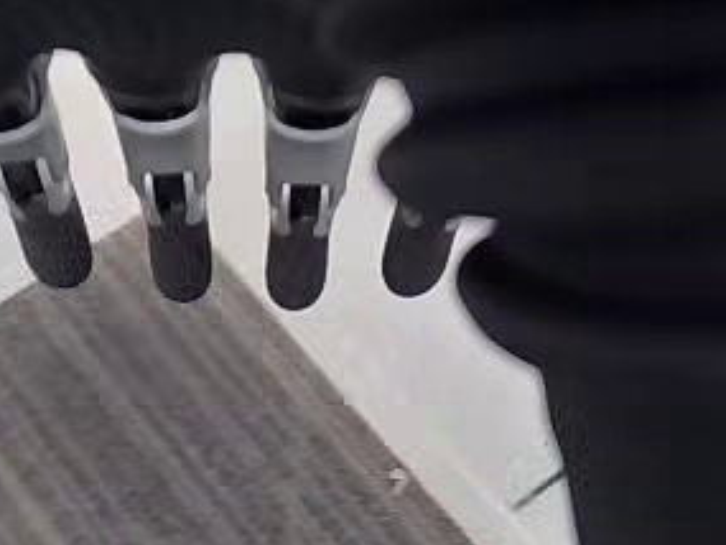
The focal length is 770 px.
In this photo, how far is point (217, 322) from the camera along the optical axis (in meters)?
0.627

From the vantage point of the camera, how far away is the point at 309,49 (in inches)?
3.66

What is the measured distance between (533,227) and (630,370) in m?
0.012

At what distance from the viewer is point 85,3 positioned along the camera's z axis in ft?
0.280

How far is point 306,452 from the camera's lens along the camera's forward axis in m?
0.590

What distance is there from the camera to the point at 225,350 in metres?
0.617

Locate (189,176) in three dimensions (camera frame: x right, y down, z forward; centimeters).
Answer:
(-3.9, -2.2, 18.0)

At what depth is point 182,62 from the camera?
0.317 ft

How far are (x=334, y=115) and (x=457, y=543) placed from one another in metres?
0.488

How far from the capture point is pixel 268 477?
57.4 centimetres

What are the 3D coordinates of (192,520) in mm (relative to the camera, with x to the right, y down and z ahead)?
(-125, 185, 547)

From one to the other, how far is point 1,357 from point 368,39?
594 millimetres

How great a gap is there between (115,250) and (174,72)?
1.865ft

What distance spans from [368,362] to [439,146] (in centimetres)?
57.6

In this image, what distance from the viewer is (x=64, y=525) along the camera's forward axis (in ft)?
1.732

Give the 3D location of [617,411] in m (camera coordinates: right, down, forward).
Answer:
(0.020, 0.011, 0.060)

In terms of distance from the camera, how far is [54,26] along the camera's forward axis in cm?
8.9
